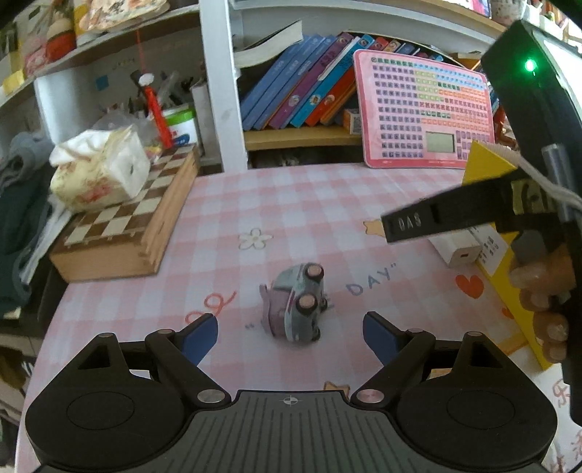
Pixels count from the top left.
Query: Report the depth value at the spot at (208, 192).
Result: 0.396 metres
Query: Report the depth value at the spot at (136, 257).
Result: 0.247 metres
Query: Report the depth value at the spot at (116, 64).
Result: 0.487 metres
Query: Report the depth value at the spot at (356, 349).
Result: 0.197 metres
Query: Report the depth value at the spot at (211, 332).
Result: 0.124 metres
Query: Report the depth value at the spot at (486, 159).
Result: 0.215 metres
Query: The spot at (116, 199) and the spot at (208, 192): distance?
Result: 0.146 metres
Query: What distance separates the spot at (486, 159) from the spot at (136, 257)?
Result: 0.373 metres
